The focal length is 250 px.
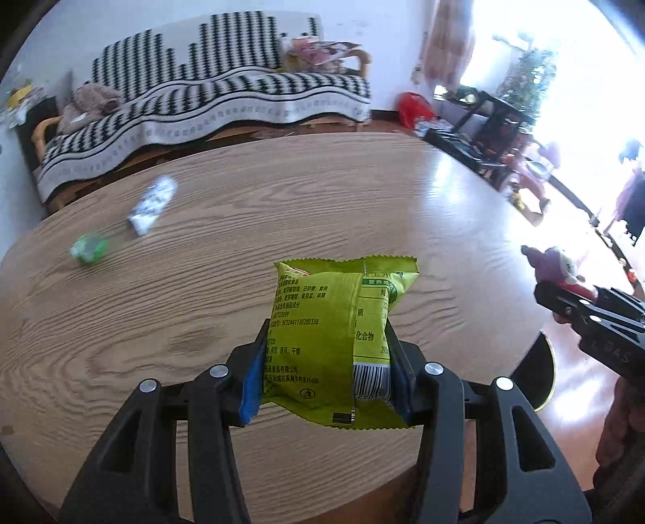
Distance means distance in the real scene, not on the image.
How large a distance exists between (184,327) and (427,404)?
0.677ft

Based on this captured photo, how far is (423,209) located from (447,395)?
32.5 cm

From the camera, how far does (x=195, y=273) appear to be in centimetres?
23.3

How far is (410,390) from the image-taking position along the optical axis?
6.8 cm

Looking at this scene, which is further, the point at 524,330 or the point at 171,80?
the point at 171,80

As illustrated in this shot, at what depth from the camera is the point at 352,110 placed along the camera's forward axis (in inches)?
41.75

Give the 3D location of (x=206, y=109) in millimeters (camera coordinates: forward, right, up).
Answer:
(765, -465, 600)

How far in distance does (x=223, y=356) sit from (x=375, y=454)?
0.473ft

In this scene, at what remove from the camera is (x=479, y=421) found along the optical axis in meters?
0.058

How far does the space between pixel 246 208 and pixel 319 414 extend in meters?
0.276

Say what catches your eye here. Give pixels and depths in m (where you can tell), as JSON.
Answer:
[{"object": "yellow-green snack packet", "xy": [331, 339], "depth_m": 0.088}, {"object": "silver blister pack", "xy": [153, 204], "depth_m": 0.276}, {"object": "oval wooden table", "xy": [282, 210], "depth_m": 0.309}, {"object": "crumpled green wrapper", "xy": [90, 250]}, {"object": "black-and-white striped cover", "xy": [210, 101], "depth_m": 0.758}]

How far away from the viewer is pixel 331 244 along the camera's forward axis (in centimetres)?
27.6

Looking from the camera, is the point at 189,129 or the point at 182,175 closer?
the point at 182,175

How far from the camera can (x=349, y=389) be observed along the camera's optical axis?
80 mm

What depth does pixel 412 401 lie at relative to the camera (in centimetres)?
6.4

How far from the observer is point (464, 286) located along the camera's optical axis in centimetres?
25.4

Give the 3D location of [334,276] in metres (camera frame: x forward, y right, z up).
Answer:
(0.109, 0.005, -0.007)

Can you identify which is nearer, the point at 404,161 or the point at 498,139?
the point at 404,161
